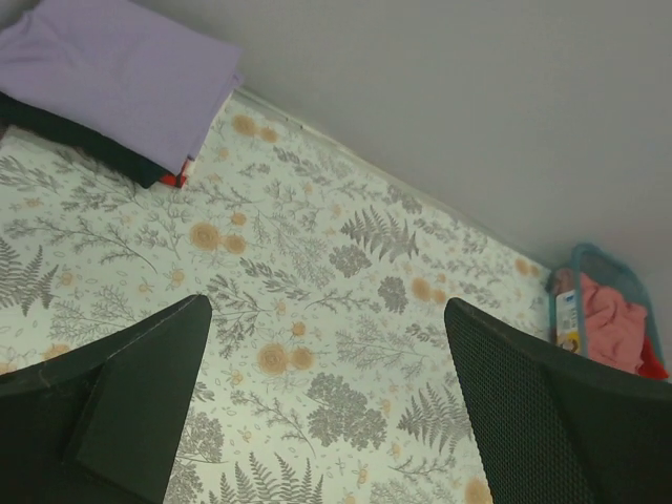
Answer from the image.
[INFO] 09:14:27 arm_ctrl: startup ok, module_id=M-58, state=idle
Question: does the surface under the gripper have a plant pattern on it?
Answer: Yes, ferns and flowers.

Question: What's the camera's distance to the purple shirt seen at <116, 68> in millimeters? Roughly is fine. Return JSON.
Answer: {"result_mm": 487}

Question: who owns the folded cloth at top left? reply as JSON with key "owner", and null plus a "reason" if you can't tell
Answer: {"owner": null, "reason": "ownership can't be determined from the photo"}

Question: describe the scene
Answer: Two dark gripper fingers over a pale botanical-print surface, with a stack of folded fabric at top left and a blue-green bin holding pinkish-red cloth at the right, next to a plain grey wall.

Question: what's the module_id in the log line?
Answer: M-58

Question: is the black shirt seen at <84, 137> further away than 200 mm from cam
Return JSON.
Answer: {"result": true}

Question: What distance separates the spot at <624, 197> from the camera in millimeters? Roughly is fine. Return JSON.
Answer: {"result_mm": 713}

